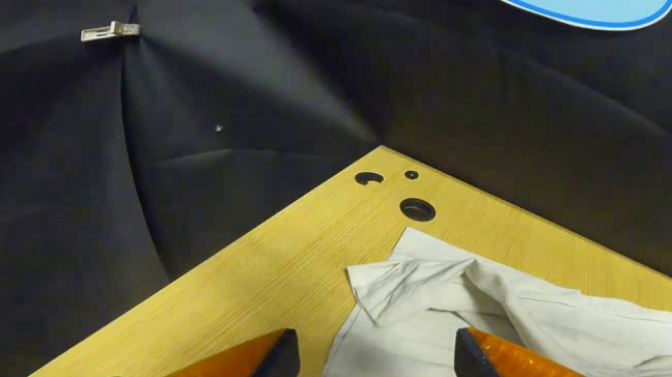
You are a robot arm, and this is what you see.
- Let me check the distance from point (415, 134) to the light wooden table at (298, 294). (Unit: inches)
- Estimated: 13.0 inches.
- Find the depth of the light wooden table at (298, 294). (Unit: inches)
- It's roughly 13.4 inches from the lens.
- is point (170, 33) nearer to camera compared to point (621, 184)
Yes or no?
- No
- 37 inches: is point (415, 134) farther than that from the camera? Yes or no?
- No
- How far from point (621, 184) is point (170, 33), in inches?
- They're about 29.1 inches apart.
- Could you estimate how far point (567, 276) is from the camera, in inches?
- Somewhere near 14.8 inches.
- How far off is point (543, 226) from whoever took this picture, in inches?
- Roughly 17.8 inches from the viewpoint.
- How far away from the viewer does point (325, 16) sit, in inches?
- I'd say 16.8 inches.
